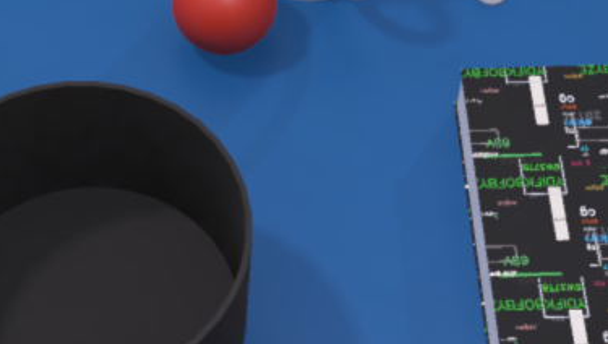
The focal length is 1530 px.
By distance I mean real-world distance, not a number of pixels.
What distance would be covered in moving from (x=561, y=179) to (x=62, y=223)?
26.4 cm

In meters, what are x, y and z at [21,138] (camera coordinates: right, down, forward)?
(-0.145, -0.017, 0.781)

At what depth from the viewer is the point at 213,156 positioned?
752mm

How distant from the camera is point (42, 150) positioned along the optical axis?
795 mm

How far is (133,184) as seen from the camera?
0.825 metres

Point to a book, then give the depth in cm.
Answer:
[599,231], 79.7 cm

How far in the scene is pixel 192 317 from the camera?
0.791m

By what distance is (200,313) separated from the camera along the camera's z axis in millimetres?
793

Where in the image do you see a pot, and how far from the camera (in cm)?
[72, 281], 80.0 cm

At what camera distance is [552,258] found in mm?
787

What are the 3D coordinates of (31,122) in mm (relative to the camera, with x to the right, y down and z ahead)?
(-139, -25, 773)

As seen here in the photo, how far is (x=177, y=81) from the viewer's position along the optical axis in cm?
87.7

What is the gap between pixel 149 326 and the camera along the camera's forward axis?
2.583 ft
